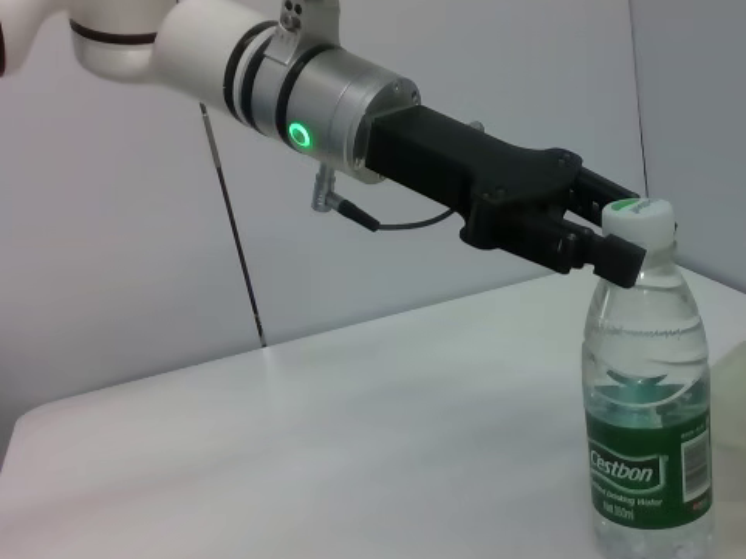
The breadth of the white cap is about 2.0 cm.
The estimated length of the white cap is 3.2 cm.
